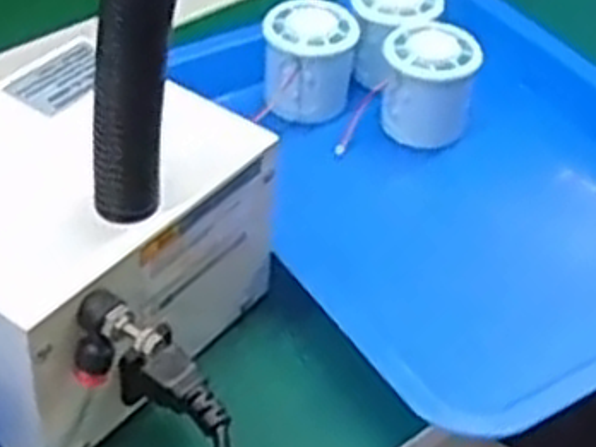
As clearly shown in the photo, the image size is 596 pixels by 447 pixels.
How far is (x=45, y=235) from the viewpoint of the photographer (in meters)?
0.472

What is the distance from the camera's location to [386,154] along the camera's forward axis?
2.250 feet

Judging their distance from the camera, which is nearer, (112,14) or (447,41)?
(112,14)

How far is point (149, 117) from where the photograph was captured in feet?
1.478

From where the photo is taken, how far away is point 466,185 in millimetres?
691

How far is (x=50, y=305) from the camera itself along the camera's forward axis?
0.443 m

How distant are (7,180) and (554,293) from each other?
347mm

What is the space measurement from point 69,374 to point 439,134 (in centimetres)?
30.4

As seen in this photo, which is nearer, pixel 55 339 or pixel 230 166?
pixel 55 339

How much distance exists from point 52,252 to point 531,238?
0.331 metres

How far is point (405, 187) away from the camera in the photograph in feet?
2.255

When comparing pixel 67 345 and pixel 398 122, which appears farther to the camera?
pixel 398 122

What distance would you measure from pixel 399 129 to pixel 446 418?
229mm

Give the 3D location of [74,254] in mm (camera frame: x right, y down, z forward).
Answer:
(-90, 12, 464)

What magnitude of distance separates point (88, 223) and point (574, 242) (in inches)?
12.96

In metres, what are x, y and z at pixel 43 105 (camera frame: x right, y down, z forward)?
(-0.118, -0.055, 0.532)

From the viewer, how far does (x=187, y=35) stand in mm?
731

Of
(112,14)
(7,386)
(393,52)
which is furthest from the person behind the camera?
(393,52)

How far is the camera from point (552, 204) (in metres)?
0.688

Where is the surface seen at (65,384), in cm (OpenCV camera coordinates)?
(-9.3, 6.5, 46.3)

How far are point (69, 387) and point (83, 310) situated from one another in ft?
0.118

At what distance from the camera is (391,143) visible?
0.687 metres

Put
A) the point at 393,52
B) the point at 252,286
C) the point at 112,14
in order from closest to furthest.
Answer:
the point at 112,14 < the point at 252,286 < the point at 393,52
